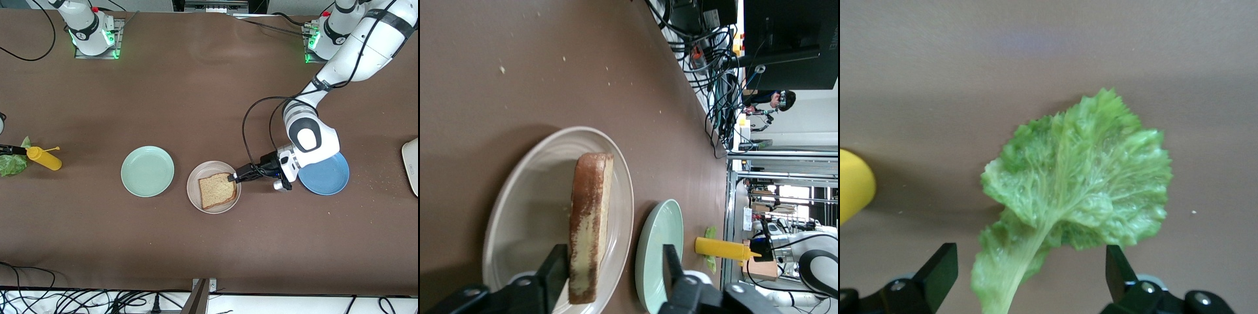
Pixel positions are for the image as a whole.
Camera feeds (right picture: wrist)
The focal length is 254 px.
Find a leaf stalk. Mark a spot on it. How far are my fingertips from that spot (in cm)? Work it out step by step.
Where the fingertips would meet: pixel (1033, 250), depth ≈ 16.4 cm
Leaf stalk: pixel (1010, 272), depth ≈ 16.5 cm
Ahead = object depth - fingertip depth = 16.5 - 16.4 = 0.1 cm
Right of the fingertips ≈ -1.5 cm
Down from the fingertips ≈ 1.5 cm
Total distance = √(ahead² + right² + down²) = √(0.1² + (-1.5)² + 1.5²) = 2.1 cm
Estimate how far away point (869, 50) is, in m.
0.15
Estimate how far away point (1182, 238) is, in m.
0.20
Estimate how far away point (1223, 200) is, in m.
0.18
